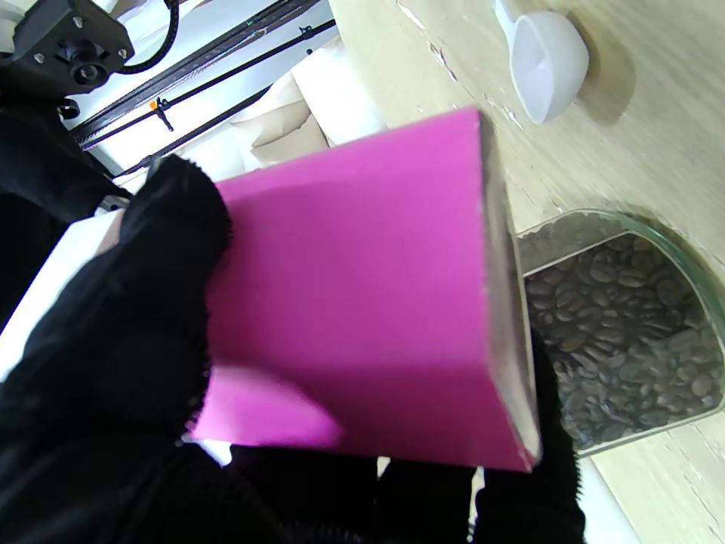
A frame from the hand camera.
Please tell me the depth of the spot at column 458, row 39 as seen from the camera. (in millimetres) It's 344 millimetres away.
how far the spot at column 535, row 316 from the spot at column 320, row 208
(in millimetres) roughly 139 millimetres
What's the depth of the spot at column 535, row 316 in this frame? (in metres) Its depth is about 0.195 metres.
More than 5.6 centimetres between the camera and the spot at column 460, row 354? Yes.
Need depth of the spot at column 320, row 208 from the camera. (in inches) Depth: 3.6 inches.
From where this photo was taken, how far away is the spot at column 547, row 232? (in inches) 9.2 inches.
